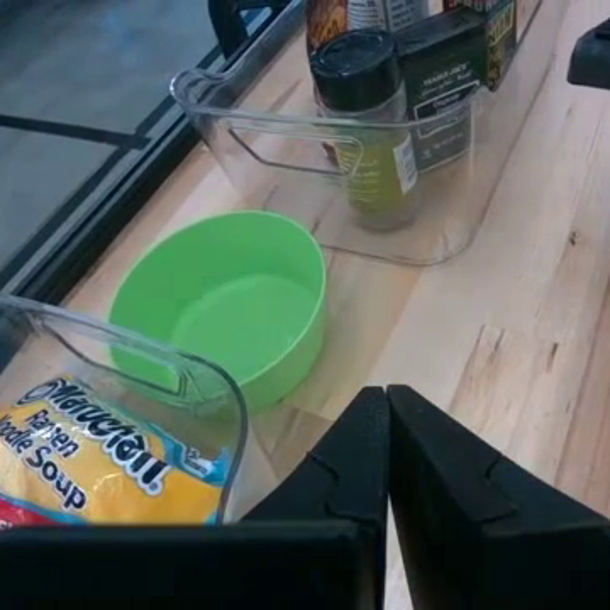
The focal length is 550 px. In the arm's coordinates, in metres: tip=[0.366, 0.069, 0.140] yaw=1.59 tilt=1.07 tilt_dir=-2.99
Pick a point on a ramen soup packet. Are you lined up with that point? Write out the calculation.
Ramen soup packet: at (51, 475)
Where the gripper would land if lowered straight down: (452, 591)
Error right in the picture ≈ -0.122 m
Error up in the picture ≈ 0.019 m
Picture right, in the arm's axes = (cos(yaw), sin(yaw)) = (cos(1.59), sin(1.59)) = (-0.019, 1.000)
Picture up, in the arm's axes = (-sin(yaw), cos(yaw)) = (-1.000, -0.019)
Move = error right × picture right + error up × picture up = -0.122 × (-0.019, 1.000) + 0.019 × (-1.000, -0.019) = (-0.017, -0.122) m
Target = tip + move = (0.366, 0.069) + (-0.017, -0.122) = (0.349, -0.053) m
Distance to move = √((-0.017)² + (-0.122)²) = 0.123 m
Lined up (within 0.02 m)? 0.123 ≥ 0.02, so no
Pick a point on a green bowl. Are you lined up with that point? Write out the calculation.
Green bowl: at (222, 309)
Where the gripper would land if lowered straight down: (452, 591)
Error right in the picture ≈ -0.116 m
Error up in the picture ≈ 0.160 m
Picture right, in the arm's axes = (cos(yaw), sin(yaw)) = (cos(1.59), sin(1.59)) = (-0.019, 1.000)
Picture up, in the arm's axes = (-sin(yaw), cos(yaw)) = (-1.000, -0.019)
Move = error right × picture right + error up × picture up = -0.116 × (-0.019, 1.000) + 0.160 × (-1.000, -0.019) = (-0.158, -0.119) m
Target = tip + move = (0.366, 0.069) + (-0.158, -0.119) = (0.208, -0.050) m
Distance to move = √((-0.158)² + (-0.119)²) = 0.198 m
Lined up (within 0.02 m)? 0.198 ≥ 0.02, so no
